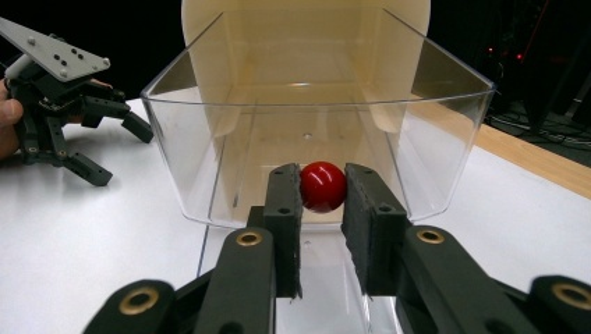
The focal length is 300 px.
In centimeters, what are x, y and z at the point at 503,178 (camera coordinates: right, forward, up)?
(21.9, 31.5, -1.3)

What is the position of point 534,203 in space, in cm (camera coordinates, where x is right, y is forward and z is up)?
(22.7, 28.5, -3.5)

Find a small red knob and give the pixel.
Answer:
(322, 187)

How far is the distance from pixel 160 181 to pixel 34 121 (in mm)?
131

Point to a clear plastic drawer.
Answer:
(209, 146)

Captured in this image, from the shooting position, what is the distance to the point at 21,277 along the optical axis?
233 mm

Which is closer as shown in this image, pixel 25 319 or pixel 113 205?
pixel 25 319

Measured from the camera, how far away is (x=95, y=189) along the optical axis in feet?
1.038

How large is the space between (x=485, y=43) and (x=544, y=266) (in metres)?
1.680

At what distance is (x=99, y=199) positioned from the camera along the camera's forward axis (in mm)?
304

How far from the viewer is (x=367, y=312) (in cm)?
20.5

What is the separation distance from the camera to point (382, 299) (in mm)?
213

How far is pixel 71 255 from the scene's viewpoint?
24.9cm

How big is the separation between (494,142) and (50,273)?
1.645 ft

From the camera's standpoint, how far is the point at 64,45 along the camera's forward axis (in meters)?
0.288

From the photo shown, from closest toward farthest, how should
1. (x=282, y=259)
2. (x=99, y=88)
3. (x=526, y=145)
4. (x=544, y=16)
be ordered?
1. (x=282, y=259)
2. (x=99, y=88)
3. (x=526, y=145)
4. (x=544, y=16)

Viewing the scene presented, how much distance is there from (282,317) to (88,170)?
0.804ft

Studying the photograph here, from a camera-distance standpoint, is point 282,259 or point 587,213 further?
point 587,213

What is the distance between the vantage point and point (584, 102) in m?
1.618
